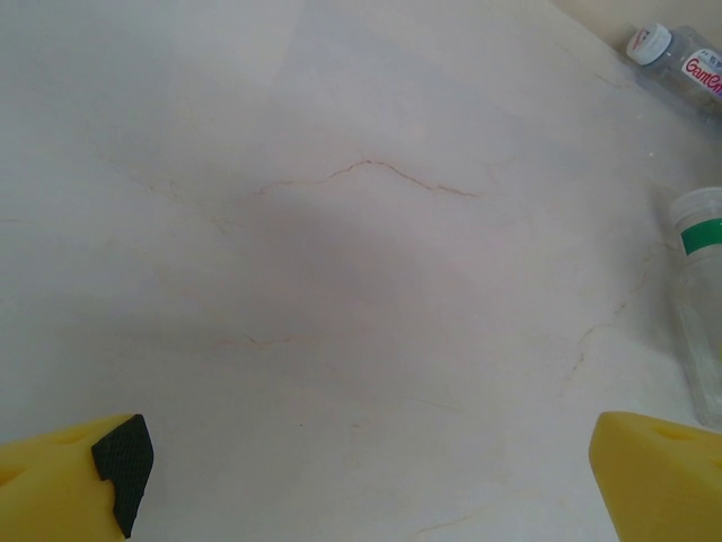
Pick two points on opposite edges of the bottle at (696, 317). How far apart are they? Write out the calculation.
Physical size ≈ 14.6 cm
Edges: (696, 191), (696, 405)
Apparent size = 405 - 191 = 214 px
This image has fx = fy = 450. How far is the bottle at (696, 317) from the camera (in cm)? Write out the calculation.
Depth = focal length · physical size / apparent size = 450 · 14.6 / 214 = 30.7 cm
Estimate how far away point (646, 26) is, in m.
0.412
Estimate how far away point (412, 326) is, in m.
0.199
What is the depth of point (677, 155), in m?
0.411
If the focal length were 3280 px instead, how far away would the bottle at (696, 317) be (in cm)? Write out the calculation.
Depth = focal length · physical size / apparent size = 3280 · 14.6 / 214 = 223.8 cm
